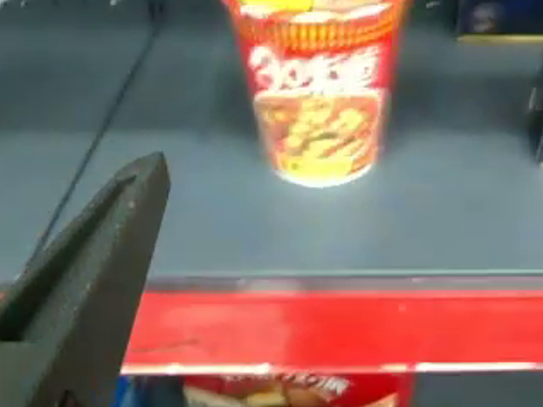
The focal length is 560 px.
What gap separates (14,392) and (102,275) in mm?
24

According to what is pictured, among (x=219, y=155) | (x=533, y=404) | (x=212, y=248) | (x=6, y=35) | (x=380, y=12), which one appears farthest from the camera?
(x=533, y=404)

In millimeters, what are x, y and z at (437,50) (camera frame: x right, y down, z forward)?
(138, -128, 453)

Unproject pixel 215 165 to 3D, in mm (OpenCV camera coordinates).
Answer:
(-33, -23, 350)

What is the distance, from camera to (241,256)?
0.290m

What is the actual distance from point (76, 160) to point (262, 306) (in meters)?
0.164

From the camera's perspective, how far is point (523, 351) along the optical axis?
27.4 centimetres

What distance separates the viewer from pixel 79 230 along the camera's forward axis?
101mm

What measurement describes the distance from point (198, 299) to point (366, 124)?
5.03 inches

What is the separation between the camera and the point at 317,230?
0.300 metres

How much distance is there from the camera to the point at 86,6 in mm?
527

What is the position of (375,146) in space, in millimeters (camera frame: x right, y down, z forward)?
(62, -34, 329)

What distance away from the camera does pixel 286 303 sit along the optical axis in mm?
276

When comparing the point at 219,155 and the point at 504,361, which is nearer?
the point at 504,361

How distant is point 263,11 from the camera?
0.254 meters

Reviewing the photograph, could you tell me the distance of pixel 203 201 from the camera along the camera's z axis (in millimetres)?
326

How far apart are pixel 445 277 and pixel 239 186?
0.427ft

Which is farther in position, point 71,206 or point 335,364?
point 71,206

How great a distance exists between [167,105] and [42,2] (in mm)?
210

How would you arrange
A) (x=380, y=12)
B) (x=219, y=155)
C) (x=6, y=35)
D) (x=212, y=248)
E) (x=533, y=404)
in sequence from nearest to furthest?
(x=380, y=12) < (x=212, y=248) < (x=219, y=155) < (x=6, y=35) < (x=533, y=404)

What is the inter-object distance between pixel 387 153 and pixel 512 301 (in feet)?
0.405

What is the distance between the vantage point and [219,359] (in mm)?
287
